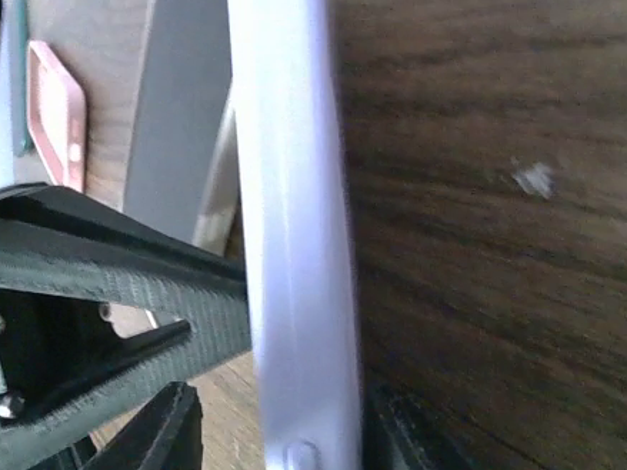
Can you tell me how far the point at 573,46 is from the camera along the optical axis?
0.09 m

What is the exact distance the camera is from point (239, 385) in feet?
0.62

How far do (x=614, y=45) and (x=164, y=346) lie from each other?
11.0 cm

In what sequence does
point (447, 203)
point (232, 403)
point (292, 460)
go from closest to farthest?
1. point (292, 460)
2. point (447, 203)
3. point (232, 403)

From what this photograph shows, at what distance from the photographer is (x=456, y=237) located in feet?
0.36

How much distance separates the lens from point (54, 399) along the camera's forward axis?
139 mm

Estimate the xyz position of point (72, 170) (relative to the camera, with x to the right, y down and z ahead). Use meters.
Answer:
(-0.152, -0.041, 0.340)

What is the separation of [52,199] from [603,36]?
137mm

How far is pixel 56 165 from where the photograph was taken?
387 mm

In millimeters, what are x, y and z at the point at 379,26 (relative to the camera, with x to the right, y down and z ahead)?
(14, -45, 120)

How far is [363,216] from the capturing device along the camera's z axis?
130mm

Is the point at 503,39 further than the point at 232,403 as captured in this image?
No

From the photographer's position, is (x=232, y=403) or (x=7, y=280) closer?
(x=7, y=280)

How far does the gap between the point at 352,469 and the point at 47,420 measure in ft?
0.32

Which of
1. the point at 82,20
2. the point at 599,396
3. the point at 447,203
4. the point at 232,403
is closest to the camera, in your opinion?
the point at 599,396

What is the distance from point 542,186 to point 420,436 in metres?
0.05

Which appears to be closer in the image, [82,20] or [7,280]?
[7,280]

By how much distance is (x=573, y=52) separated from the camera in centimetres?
8.7

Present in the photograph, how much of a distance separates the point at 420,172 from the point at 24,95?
519 millimetres

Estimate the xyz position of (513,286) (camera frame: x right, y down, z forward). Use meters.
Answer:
(0.035, 0.009, 0.100)

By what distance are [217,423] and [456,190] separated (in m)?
0.14

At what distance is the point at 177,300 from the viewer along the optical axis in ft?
0.42

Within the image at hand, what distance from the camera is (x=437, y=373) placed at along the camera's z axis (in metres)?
0.12
